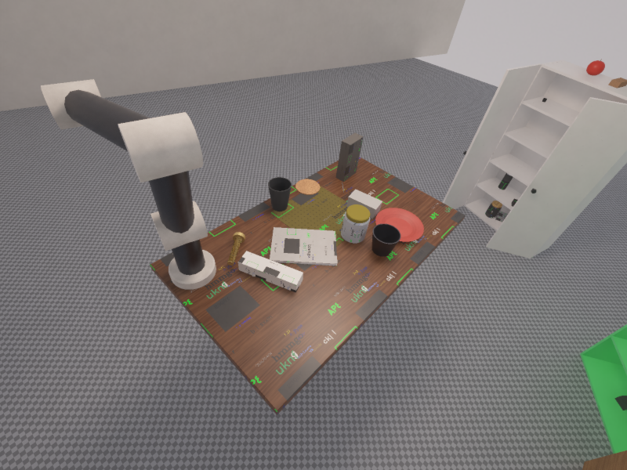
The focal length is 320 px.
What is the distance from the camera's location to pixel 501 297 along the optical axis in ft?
6.46

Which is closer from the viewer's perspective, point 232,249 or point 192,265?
point 192,265

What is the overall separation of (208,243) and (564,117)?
2.07 metres

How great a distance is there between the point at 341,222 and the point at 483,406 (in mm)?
1170

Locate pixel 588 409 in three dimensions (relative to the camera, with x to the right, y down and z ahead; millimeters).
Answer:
(1325, 839, 1550)

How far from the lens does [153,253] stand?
6.509 ft

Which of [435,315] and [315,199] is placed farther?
[435,315]

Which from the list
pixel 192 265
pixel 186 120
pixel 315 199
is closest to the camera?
pixel 186 120

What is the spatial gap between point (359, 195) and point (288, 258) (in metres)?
0.37

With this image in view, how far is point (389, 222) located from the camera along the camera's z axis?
1152mm

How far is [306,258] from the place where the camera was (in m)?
0.99

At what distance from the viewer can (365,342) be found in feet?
5.55

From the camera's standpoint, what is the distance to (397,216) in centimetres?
117.3

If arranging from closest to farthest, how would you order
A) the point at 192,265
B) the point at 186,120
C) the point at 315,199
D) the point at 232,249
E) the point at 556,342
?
1. the point at 186,120
2. the point at 192,265
3. the point at 232,249
4. the point at 315,199
5. the point at 556,342

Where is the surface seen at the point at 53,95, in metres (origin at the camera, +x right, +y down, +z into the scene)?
(-0.564, -0.302, 0.700)

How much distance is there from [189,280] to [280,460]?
3.038 ft

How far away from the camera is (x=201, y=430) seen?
136.0cm

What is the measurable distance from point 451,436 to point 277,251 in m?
1.18

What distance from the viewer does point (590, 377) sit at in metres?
1.65

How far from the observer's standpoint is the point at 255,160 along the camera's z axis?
2.76 meters

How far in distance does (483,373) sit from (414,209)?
1.02 metres

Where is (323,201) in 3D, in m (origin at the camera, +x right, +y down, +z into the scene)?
(0.037, -0.124, 1.204)

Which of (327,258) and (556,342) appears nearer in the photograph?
(327,258)
